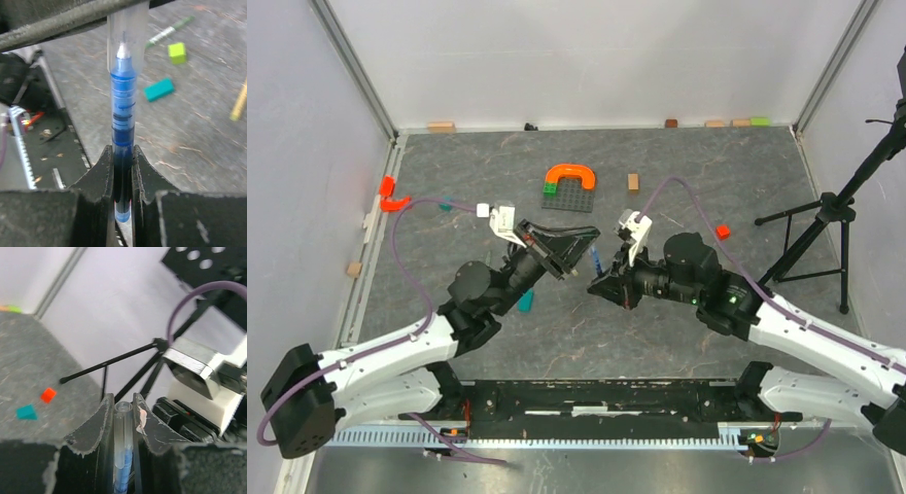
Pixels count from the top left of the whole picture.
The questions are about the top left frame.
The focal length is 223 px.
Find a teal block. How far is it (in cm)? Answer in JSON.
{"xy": [159, 89], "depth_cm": 38.8}
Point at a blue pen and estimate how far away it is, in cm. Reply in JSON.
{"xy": [123, 110], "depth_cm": 9.2}
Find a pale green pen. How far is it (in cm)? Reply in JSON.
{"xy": [169, 32], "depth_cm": 43.0}
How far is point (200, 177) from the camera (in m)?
0.330
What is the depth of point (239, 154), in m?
0.322
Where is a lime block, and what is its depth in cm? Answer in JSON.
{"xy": [176, 52], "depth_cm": 38.6}
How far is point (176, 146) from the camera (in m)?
0.358
